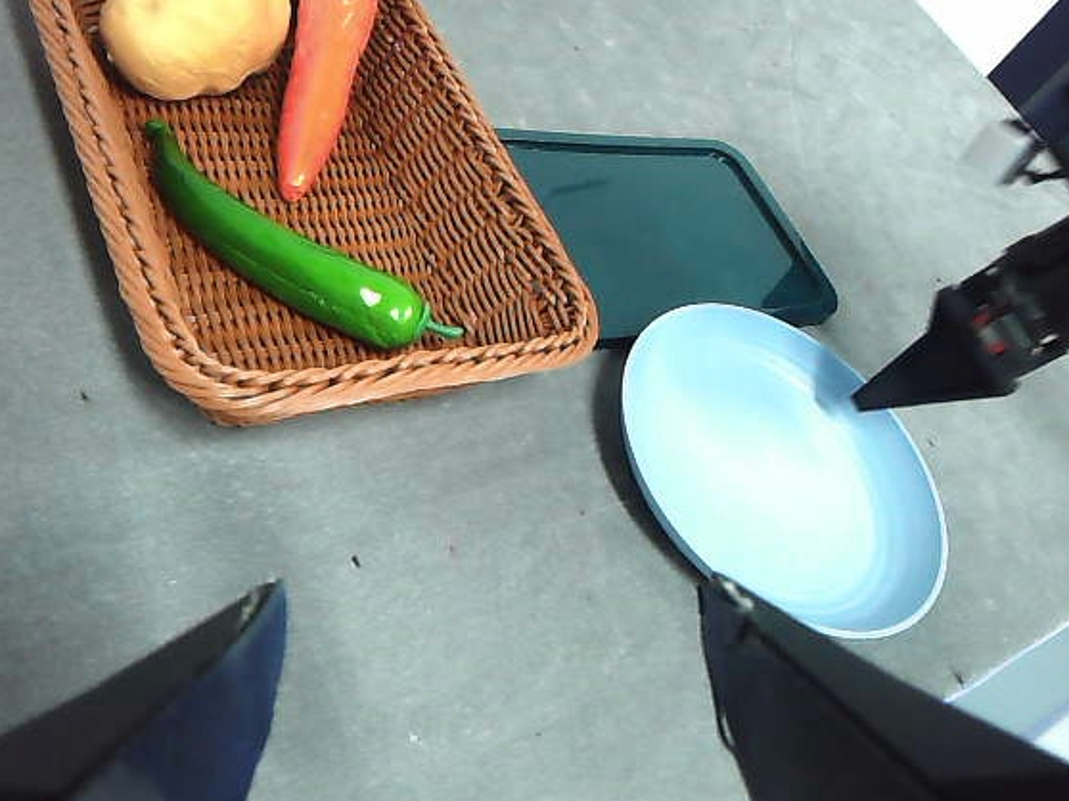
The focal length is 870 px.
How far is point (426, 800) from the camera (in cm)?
30.8
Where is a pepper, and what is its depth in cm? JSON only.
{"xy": [282, 257], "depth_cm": 36.8}
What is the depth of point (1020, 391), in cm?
62.8
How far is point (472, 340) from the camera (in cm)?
40.8
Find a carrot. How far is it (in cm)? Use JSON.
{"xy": [326, 75], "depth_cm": 41.7}
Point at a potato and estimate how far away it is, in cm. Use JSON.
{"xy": [190, 27], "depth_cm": 38.5}
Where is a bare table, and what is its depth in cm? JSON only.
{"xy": [445, 604], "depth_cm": 35.1}
